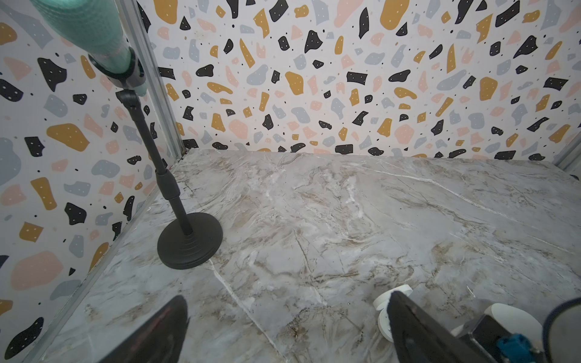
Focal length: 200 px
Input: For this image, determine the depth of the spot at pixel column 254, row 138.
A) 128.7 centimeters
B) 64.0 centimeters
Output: B
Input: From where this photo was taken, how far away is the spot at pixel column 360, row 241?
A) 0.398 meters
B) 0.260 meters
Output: A
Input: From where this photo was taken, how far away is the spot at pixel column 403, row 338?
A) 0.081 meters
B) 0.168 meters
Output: A
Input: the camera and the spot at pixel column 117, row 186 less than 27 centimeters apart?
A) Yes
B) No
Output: B
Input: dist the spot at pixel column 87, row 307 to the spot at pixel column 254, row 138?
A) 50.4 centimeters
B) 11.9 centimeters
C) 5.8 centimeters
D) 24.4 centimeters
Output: A
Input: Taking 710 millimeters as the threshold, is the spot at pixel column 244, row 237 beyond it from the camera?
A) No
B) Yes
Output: A
